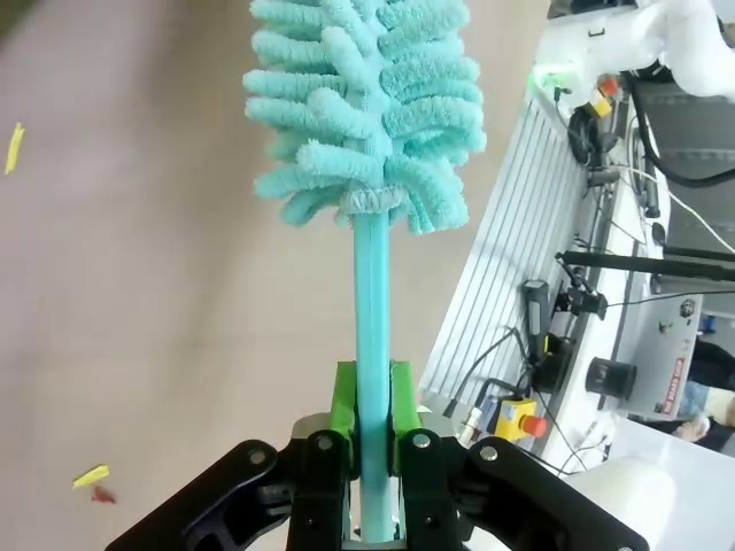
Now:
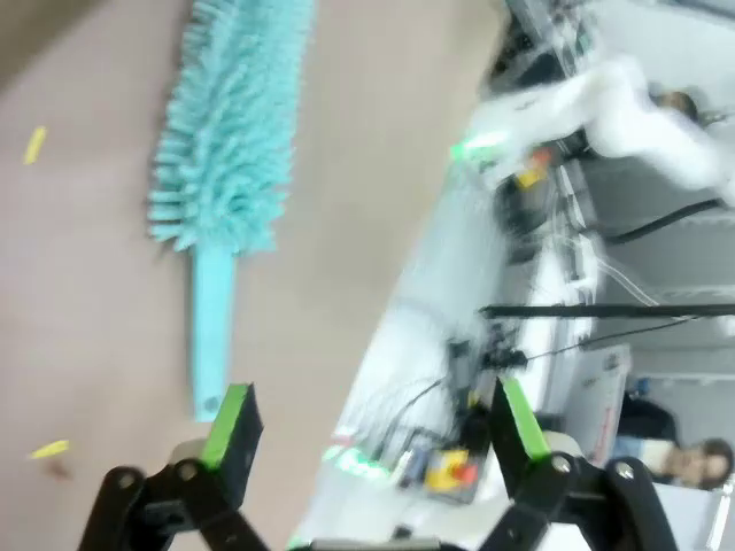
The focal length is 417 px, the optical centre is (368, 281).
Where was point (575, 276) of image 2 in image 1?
[650, 212]
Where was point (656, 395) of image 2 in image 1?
[722, 337]
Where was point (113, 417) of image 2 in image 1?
[157, 433]
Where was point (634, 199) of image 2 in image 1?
[702, 126]
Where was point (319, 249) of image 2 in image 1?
hidden
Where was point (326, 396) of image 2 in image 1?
hidden
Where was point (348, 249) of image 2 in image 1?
hidden
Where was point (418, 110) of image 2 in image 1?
[491, 37]
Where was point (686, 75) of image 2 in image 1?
out of view
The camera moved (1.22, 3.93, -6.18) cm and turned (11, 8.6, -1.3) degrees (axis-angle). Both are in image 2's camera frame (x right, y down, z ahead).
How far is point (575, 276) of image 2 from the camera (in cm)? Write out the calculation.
Match in image 1: (650, 212)
Lens distortion: too large to triangulate
Depth ~ 116.8 cm
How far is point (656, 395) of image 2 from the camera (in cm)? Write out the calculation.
Match in image 1: (722, 337)
Lens distortion: too large to triangulate
Depth ~ 218.7 cm
